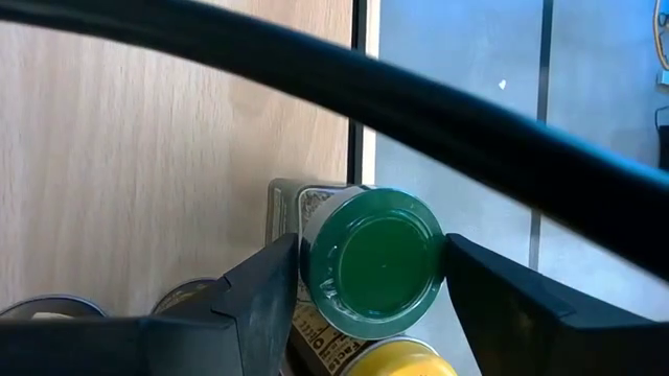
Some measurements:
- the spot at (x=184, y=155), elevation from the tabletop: 0.0 centimeters.
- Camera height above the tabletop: 18.9 centimeters.
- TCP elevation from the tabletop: 9.7 centimeters.
